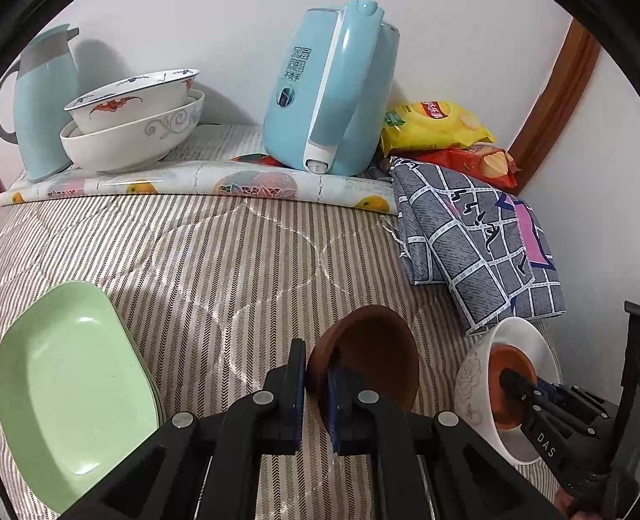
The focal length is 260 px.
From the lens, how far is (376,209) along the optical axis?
274 mm

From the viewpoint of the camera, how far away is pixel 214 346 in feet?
0.526

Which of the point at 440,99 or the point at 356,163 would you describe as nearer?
the point at 356,163

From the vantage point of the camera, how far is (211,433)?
0.195 feet

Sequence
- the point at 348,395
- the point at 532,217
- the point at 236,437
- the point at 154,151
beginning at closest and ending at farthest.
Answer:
the point at 236,437, the point at 348,395, the point at 154,151, the point at 532,217

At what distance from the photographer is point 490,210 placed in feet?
0.846

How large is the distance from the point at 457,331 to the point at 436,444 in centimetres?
19.1

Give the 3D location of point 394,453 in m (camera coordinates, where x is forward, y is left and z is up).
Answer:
(0.049, -0.019, -0.047)

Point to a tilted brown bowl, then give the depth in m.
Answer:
[372, 359], 0.131 m

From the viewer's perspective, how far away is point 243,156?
303 mm

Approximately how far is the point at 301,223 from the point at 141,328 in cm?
16.9

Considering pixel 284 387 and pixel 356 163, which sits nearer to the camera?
pixel 284 387

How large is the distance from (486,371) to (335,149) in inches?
9.55

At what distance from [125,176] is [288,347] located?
244mm

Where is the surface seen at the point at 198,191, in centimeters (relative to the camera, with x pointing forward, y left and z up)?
(23.2, 12.0, 7.0)

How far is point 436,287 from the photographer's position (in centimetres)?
24.5

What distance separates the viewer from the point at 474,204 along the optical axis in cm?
25.4

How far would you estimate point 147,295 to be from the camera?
0.168 metres
